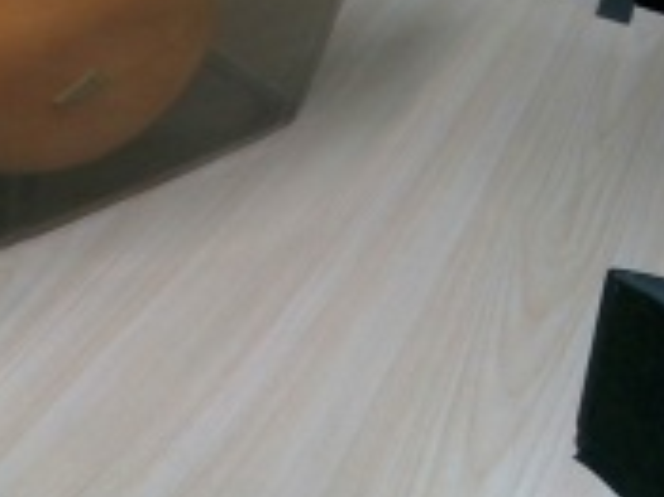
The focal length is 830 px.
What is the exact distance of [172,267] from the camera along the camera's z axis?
11.70 inches

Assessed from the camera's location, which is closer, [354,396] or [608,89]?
[354,396]

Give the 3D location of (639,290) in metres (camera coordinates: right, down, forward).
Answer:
(0.030, 0.004, 0.090)

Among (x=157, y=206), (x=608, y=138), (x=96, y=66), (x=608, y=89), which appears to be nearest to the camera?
(x=96, y=66)

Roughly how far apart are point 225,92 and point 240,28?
29 millimetres

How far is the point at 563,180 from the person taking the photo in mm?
405

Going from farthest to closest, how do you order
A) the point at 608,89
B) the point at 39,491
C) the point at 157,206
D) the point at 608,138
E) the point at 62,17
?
the point at 608,89
the point at 608,138
the point at 157,206
the point at 62,17
the point at 39,491

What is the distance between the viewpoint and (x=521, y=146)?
16.57 inches

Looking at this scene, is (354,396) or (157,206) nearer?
(354,396)

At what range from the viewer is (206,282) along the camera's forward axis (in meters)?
0.296

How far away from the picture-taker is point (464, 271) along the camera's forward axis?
0.337 meters

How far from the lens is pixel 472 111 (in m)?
0.437

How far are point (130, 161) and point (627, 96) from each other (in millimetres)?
297

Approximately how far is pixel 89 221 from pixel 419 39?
25.6 centimetres

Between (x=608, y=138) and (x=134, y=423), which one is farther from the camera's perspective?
(x=608, y=138)

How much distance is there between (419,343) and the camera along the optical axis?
300mm

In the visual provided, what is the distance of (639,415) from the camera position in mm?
91

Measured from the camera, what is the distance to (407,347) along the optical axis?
29.6 centimetres

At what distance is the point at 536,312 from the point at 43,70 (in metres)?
0.199

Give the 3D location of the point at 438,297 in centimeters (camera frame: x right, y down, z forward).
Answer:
(3.7, 1.8, 32.0)

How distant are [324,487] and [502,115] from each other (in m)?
0.255

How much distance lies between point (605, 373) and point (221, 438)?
0.553ft

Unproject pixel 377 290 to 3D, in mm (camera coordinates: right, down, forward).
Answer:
(15, 15, 315)
